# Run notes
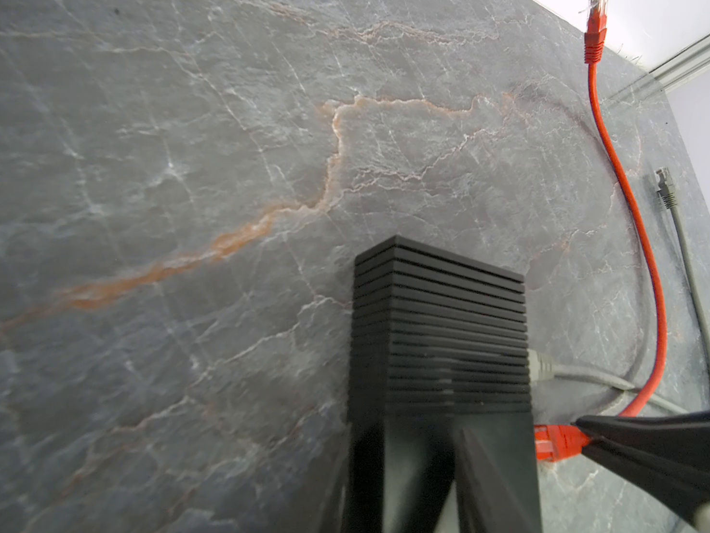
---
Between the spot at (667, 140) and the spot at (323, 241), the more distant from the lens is the spot at (667, 140).
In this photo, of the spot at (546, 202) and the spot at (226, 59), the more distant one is the spot at (546, 202).
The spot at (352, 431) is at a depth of 10 centimetres.
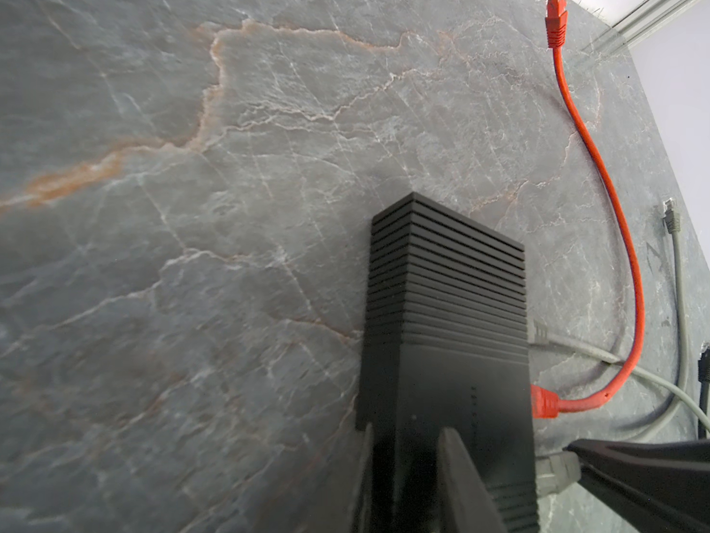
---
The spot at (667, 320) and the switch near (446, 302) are 33 centimetres apart.
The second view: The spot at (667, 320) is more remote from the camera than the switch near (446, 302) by 18 centimetres.
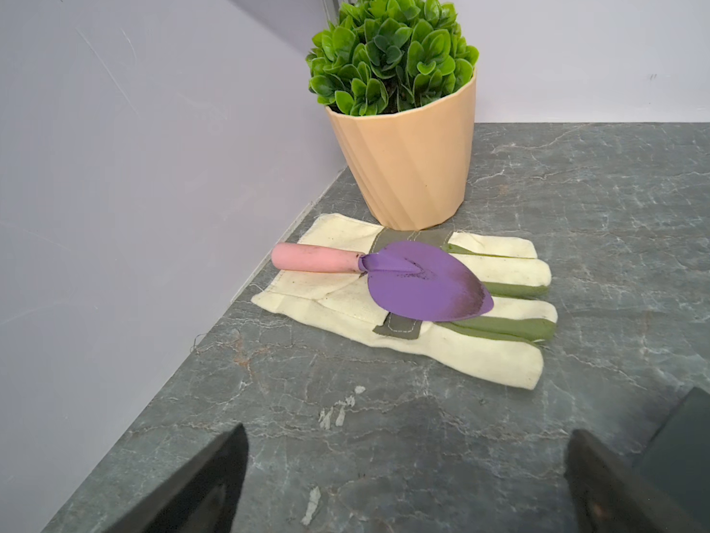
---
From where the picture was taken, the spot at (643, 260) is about 24 centimetres away.
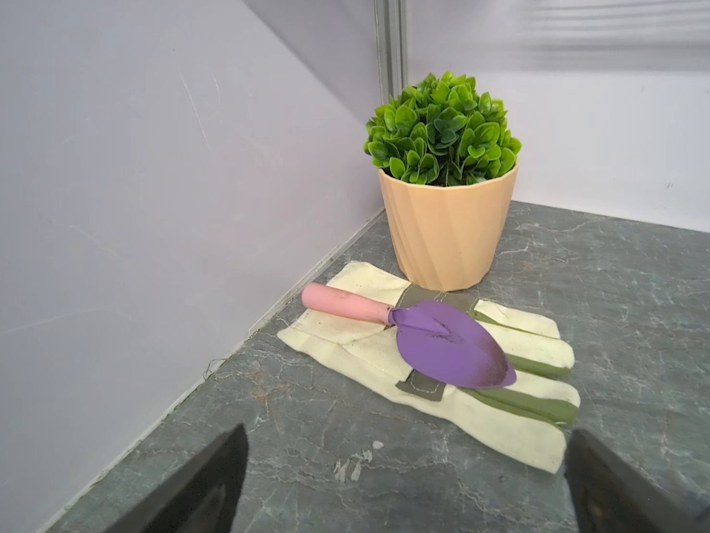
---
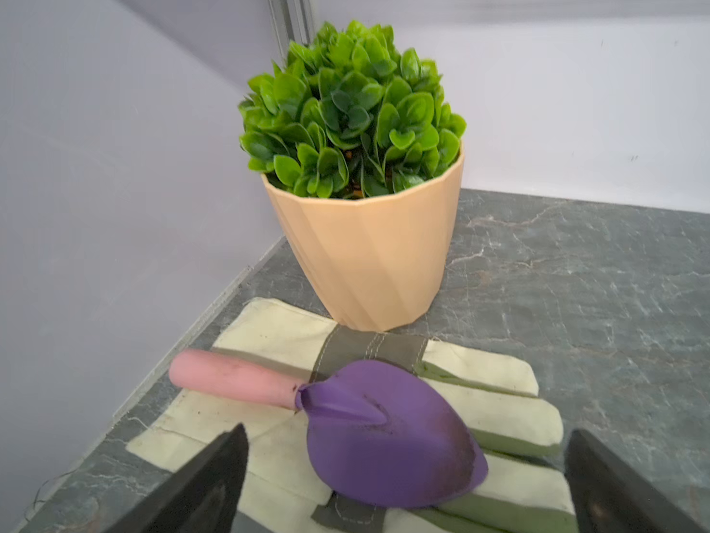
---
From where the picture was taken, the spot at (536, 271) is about 28 centimetres away.
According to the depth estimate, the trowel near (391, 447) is 17 centimetres from the camera.
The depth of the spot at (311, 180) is 20 centimetres.
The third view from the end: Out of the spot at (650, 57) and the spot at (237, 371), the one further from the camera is the spot at (650, 57).
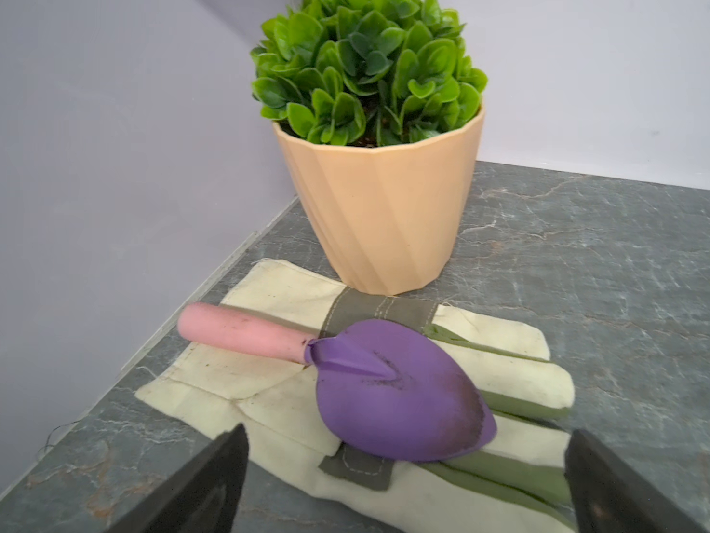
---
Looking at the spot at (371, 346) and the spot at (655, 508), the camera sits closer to the spot at (655, 508).
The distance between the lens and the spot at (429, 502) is 15 centimetres.
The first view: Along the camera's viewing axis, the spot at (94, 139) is 10 centimetres out.
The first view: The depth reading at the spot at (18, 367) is 8 centimetres.
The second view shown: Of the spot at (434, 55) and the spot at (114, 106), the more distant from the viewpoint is the spot at (434, 55).
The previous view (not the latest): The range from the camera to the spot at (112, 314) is 29 centimetres.
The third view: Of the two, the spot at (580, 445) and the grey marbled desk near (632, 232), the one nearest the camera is the spot at (580, 445).
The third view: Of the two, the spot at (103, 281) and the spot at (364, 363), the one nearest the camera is the spot at (364, 363).
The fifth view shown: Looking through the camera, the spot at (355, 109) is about 19 centimetres away.
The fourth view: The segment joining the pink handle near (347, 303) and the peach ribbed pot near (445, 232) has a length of 11 centimetres.
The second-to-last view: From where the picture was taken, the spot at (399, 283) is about 22 centimetres away.
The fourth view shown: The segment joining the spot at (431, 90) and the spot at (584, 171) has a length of 29 centimetres.
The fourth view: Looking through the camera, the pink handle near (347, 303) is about 31 centimetres away.
